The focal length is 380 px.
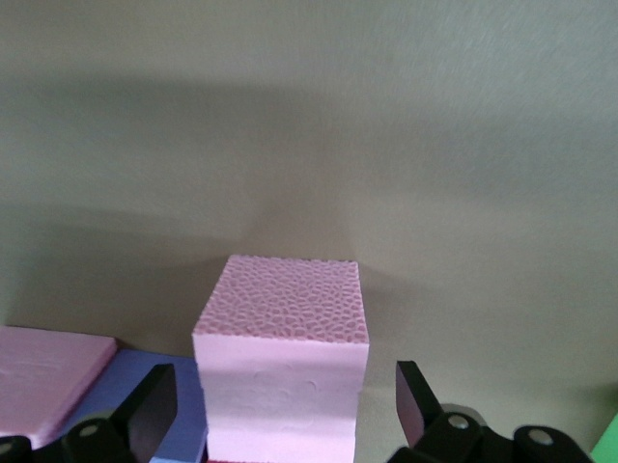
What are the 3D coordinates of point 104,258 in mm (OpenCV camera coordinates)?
(-101, 13, 181)

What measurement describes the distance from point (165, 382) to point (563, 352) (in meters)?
0.194

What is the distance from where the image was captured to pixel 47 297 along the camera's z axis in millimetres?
191

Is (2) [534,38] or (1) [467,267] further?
(1) [467,267]

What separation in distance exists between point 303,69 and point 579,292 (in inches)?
6.54

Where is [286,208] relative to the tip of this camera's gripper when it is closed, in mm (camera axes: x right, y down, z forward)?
(0, -71, 3)

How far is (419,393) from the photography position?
0.122 m

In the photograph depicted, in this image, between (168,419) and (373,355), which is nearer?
(168,419)

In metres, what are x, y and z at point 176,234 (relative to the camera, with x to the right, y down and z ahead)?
(-0.063, 0.001, 0.175)

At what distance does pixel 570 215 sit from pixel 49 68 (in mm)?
229

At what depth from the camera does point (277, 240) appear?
0.567 ft

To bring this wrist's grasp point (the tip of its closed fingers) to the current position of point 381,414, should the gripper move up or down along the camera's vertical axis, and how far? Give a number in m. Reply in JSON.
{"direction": "down", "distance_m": 0.046}

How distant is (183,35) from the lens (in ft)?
0.466

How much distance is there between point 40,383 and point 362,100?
190 mm

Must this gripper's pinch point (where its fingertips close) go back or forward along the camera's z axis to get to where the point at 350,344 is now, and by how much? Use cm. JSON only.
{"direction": "back", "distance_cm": 4.0}

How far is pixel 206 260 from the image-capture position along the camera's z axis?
0.179 m

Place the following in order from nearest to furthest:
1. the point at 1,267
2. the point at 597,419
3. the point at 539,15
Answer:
the point at 539,15
the point at 1,267
the point at 597,419

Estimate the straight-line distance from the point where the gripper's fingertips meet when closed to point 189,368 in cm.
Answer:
6.4

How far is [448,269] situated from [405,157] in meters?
0.059

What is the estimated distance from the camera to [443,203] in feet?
0.541

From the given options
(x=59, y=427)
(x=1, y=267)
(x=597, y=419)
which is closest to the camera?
(x=59, y=427)

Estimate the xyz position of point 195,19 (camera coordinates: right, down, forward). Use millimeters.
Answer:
(-44, -81, 140)

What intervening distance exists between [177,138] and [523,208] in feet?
0.505

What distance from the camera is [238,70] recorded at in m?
0.146

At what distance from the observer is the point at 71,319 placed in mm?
196

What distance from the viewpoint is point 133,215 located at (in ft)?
0.564

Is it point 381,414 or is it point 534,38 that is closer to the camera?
point 534,38
